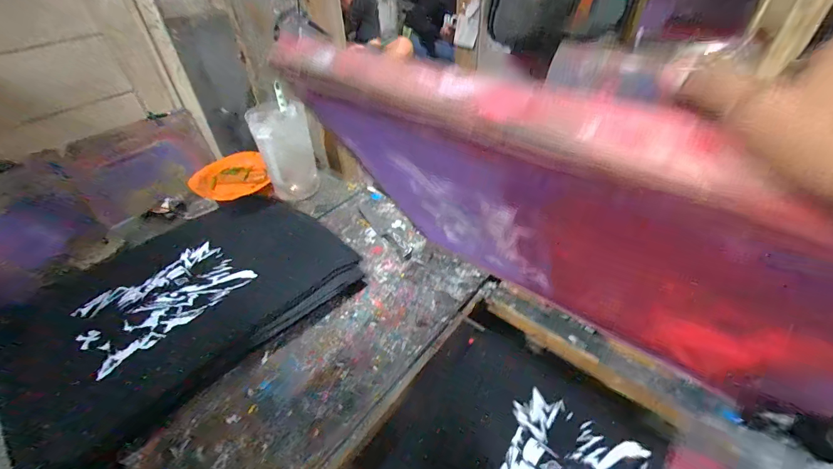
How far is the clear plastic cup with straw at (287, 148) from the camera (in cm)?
86.6
